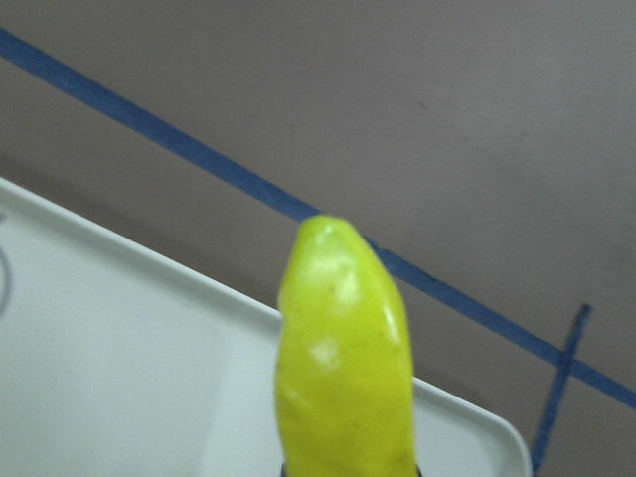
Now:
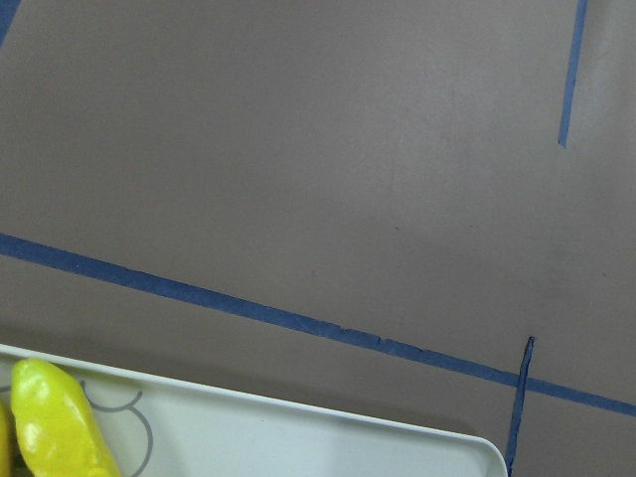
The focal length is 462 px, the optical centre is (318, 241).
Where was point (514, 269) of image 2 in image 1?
[576, 210]
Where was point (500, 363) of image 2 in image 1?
[539, 328]
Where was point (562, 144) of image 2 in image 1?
out of view
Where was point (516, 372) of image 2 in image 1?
[559, 346]
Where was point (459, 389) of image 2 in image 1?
[478, 347]
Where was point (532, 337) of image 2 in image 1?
[586, 306]
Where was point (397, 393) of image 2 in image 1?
hidden
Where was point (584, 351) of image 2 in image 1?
out of view
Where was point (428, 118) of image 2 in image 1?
out of view
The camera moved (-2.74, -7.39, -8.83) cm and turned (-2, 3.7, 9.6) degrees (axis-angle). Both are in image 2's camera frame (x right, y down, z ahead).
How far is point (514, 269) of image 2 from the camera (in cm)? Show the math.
In image 1: (576, 210)
Lens distortion: small
Corrected for the turn = (576, 210) rotated by (2, -3.7, -9.6) degrees = (530, 156)
Shift in y = 156 - 269 = -113 px
Pixels from centre = 156 - 241 = -85 px
Depth = (focal length × move down - pixels from centre × move ahead) / shift = (462 × (-7.39) - (-85) × (-8.83)) / (-113) = (-3414.18 - 750.55) / (-113) = -4164.73 / (-113) = 36.9 cm
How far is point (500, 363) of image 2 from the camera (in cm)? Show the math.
In image 1: (539, 328)
Lens distortion: small
Corrected for the turn = (539, 328) rotated by (2, -3.7, -9.6) degrees = (512, 275)
Shift in y = 275 - 363 = -88 px
Pixels from centre = 275 - 241 = 34 px
Depth = (focal length × move down - pixels from centre × move ahead) / shift = (462 × (-7.39) - 34 × (-8.83)) / (-88) = (-3414.18 - (-300.22)) / (-88) = -3113.96 / (-88) = 35.4 cm
